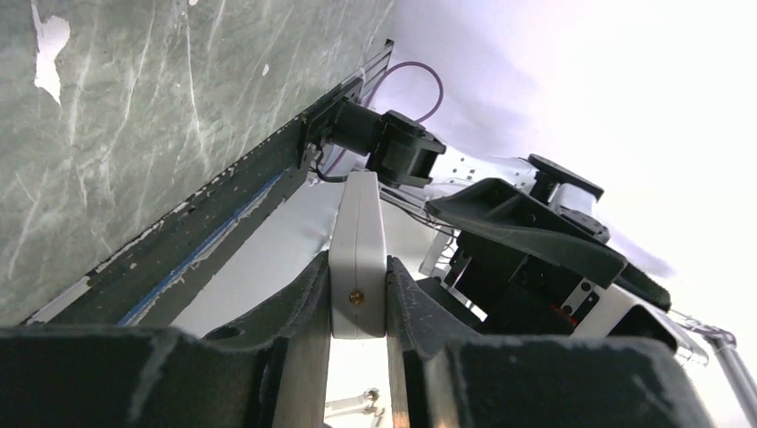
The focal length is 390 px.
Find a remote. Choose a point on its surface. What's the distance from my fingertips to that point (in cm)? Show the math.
Where the fingertips would meet: at (361, 261), depth ≈ 14.9 cm
Remote: at (358, 241), depth ≈ 13.3 cm
Forward = object depth - fingertip depth = 13.3 - 14.9 = -1.6 cm
Right of the fingertips ≈ -0.1 cm
Down from the fingertips ≈ -0.9 cm
Straight-line distance = √(forward² + right² + down²) = √((-1.6)² + (-0.1)² + (-0.9)²) = 1.8 cm
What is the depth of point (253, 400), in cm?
5.5
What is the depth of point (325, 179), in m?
0.619
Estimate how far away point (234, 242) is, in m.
0.385
